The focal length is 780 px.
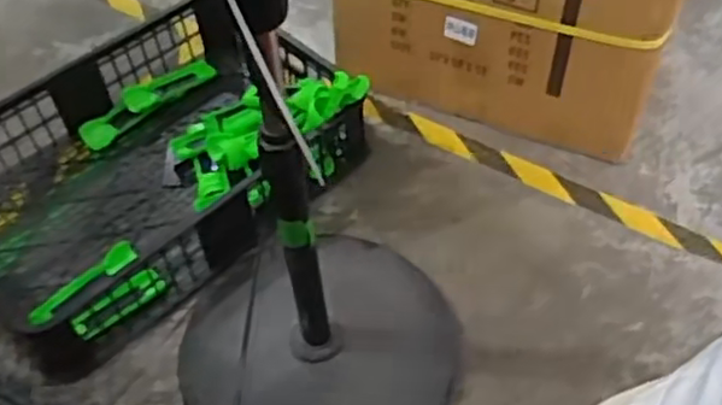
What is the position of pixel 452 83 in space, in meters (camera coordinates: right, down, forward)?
(0.151, -0.195, 1.270)

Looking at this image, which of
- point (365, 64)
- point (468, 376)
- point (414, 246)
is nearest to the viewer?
point (468, 376)

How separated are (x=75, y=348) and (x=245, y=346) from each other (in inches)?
9.36

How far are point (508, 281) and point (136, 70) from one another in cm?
70.9

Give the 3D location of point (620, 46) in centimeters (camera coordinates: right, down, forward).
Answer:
(36.8, -22.1, 108.1)

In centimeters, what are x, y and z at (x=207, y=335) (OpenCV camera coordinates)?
(-19.8, 17.3, 103.6)

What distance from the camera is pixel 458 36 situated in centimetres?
119.3

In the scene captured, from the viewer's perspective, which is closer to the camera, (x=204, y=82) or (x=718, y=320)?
(x=718, y=320)

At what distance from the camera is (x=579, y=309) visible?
3.579 feet

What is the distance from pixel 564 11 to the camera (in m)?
1.079

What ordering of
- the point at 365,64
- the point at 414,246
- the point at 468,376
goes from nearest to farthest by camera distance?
the point at 468,376 → the point at 414,246 → the point at 365,64

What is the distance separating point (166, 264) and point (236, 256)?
0.123 metres

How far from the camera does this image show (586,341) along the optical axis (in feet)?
3.507

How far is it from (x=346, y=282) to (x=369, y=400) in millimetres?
165

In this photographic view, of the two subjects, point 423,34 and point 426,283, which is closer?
point 426,283

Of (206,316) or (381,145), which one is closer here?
(206,316)

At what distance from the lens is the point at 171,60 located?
135.6cm

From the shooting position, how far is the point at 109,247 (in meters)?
1.189

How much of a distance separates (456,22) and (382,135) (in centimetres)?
23.5

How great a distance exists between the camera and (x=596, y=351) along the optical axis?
41.79 inches

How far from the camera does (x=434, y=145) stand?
1300 millimetres

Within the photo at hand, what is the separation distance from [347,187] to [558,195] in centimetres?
33.5

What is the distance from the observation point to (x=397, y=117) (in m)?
1.350
